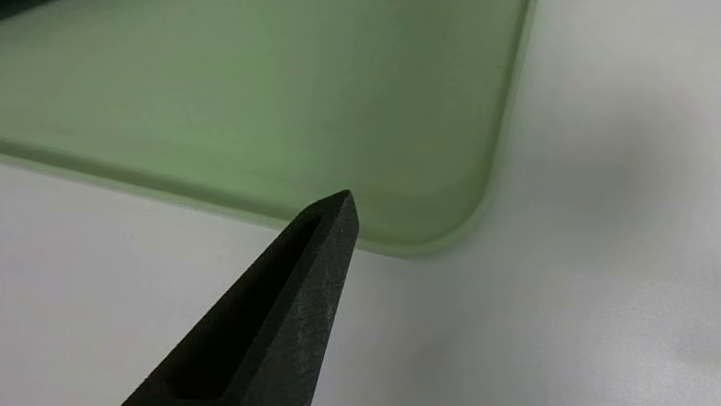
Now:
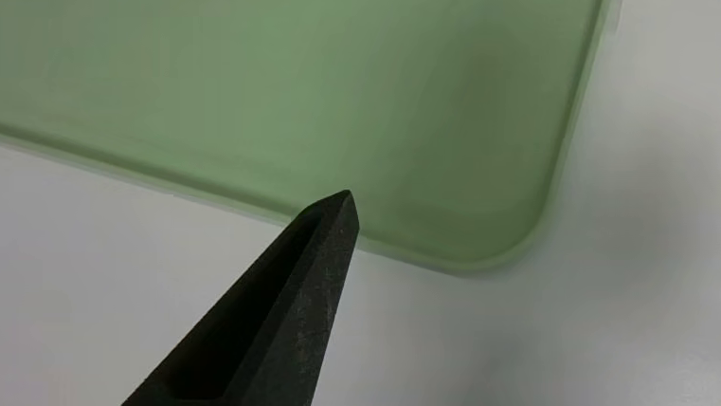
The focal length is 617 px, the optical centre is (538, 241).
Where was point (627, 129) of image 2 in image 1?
[570, 95]
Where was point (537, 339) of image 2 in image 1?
[487, 315]
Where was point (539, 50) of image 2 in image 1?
[475, 13]
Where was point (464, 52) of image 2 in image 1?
[395, 17]
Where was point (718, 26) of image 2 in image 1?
out of view
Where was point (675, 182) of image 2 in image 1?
[621, 149]
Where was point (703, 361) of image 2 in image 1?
[654, 330]
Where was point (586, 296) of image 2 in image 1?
[535, 270]
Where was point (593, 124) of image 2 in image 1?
[535, 91]
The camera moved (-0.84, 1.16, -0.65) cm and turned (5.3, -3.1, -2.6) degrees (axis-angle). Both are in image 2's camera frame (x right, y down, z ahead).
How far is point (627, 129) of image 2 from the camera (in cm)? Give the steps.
In image 1: (570, 95)
Lens distortion: small
Without the rotation = (570, 95) rotated by (-5.3, 3.1, 2.6) degrees = (608, 156)
Parallax in y = 156 - 129 = 27 px
Pixels from centre = 156 - 241 = -85 px
Depth = (focal length · move down - pixels from centre · move ahead) / parallax = (617 · 1.16 - (-85) · (-0.65)) / 27 = (715.72 - 55.25) / 27 = 660.47 / 27 = 24.5 cm
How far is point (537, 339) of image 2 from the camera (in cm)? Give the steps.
In image 1: (487, 315)
Lens distortion: small
Without the rotation = (487, 315) rotated by (-5.3, 3.1, 2.6) degrees = (515, 372)
Parallax in y = 372 - 339 = 33 px
Pixels from centre = 372 - 241 = 131 px
Depth = (focal length · move down - pixels from centre · move ahead) / parallax = (617 · 1.16 - 131 · (-0.65)) / 33 = (715.72 - (-85.15)) / 33 = 800.87 / 33 = 24.3 cm
